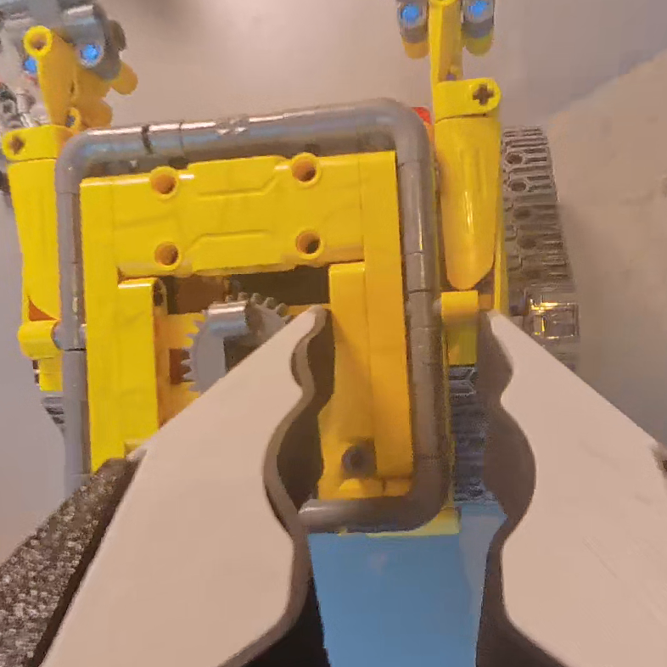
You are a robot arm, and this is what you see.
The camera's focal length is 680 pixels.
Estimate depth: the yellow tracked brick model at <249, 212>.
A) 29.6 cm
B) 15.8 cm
B
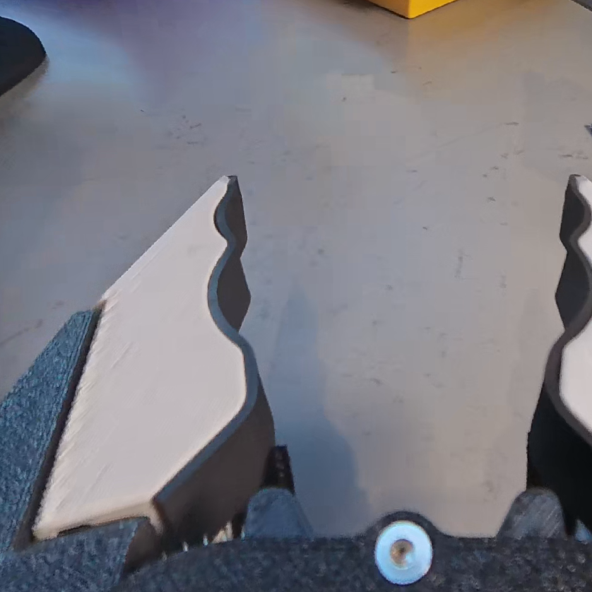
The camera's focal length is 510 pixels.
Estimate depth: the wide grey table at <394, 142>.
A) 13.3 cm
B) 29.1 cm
B
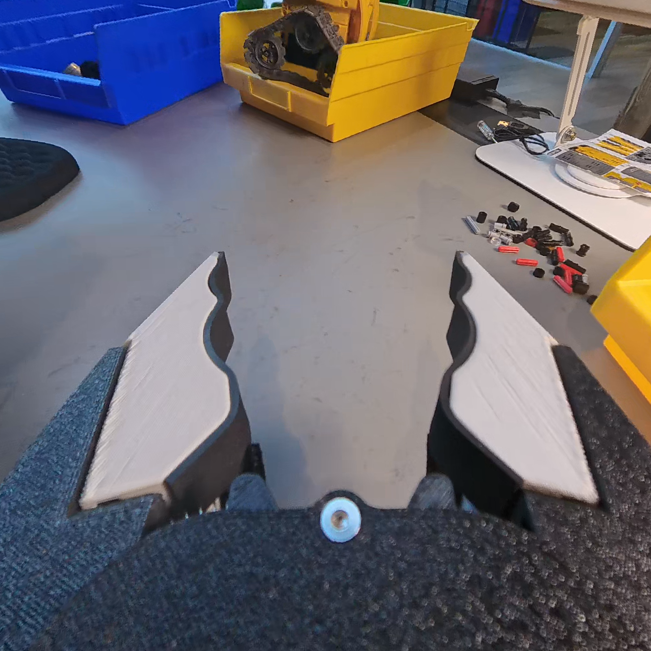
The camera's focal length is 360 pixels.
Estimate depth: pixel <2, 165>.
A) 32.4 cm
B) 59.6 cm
A
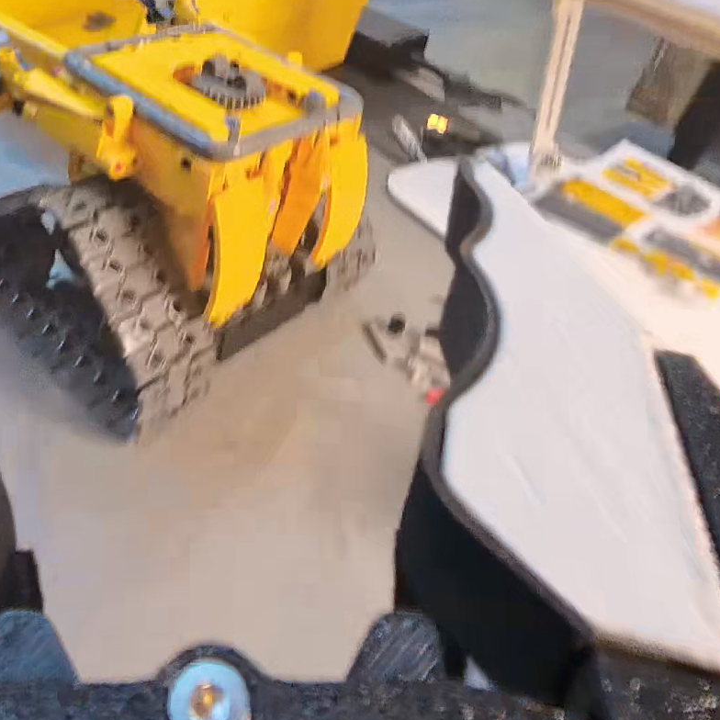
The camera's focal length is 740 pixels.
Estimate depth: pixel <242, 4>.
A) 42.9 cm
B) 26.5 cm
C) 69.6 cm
A
